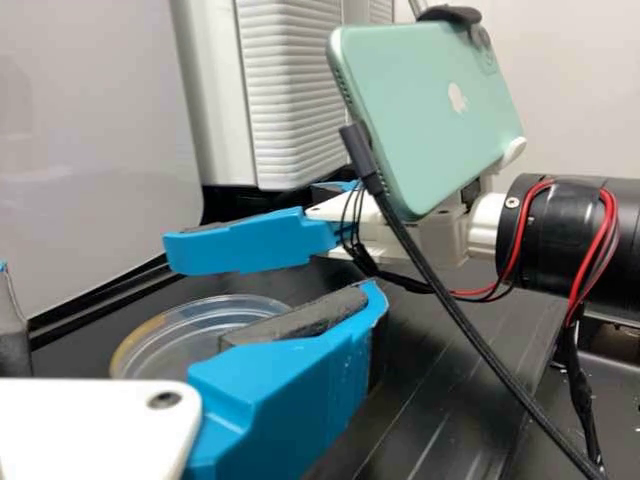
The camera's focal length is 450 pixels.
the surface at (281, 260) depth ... 283 millimetres
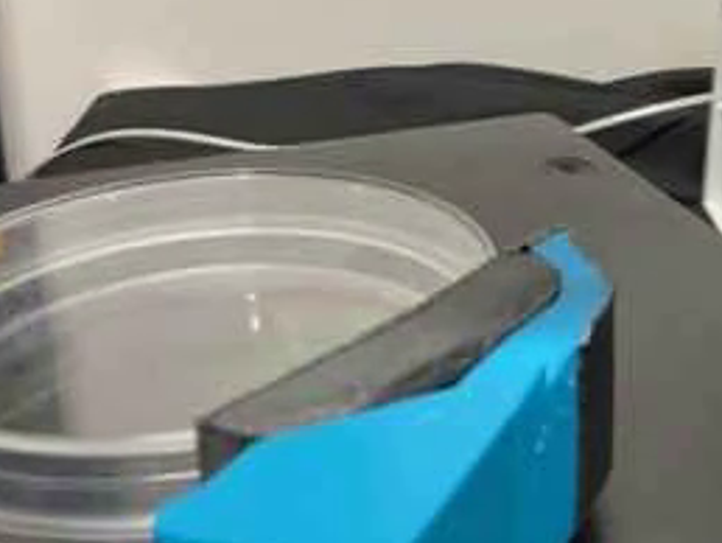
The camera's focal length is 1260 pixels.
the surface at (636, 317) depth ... 239 millimetres
